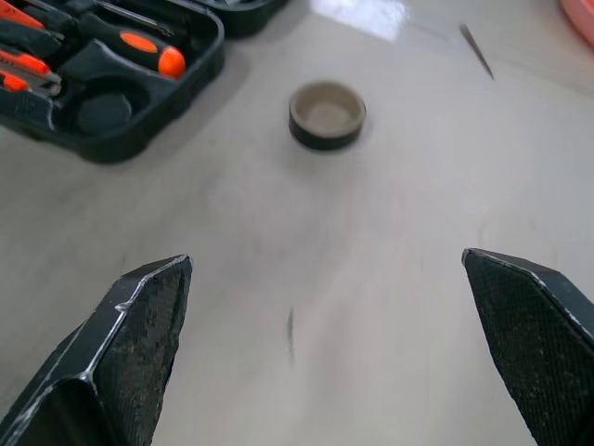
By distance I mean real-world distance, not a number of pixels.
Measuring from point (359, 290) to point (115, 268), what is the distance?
13.0cm

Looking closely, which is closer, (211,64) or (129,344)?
(129,344)

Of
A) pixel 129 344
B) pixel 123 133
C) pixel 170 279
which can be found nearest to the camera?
pixel 129 344

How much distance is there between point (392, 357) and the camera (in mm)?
174

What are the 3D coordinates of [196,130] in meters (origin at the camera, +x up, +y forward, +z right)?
(0.060, 0.237, -0.062)

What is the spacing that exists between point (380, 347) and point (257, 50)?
227 mm

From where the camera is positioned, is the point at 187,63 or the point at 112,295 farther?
the point at 187,63

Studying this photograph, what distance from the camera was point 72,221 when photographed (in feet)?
0.677

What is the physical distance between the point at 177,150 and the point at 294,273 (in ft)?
0.352

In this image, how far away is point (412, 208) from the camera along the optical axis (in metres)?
0.222

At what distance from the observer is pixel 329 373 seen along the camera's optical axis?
17.3cm

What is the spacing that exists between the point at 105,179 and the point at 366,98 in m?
0.183

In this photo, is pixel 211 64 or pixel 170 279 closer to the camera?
pixel 170 279

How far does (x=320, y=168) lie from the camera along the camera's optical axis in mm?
233

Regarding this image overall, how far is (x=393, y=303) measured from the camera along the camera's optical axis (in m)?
0.189

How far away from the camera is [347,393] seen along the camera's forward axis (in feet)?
0.551

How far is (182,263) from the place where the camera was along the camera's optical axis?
0.307ft

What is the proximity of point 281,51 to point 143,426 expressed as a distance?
27.1 centimetres

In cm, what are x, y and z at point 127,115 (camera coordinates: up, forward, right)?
(6.8, 23.1, -10.4)

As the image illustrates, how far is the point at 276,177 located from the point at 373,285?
87 mm

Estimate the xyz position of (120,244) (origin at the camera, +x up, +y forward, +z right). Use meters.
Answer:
(-0.012, 0.201, -0.094)

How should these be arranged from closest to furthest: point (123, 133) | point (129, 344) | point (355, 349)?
point (129, 344) → point (355, 349) → point (123, 133)

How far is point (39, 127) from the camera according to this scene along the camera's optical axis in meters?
0.216
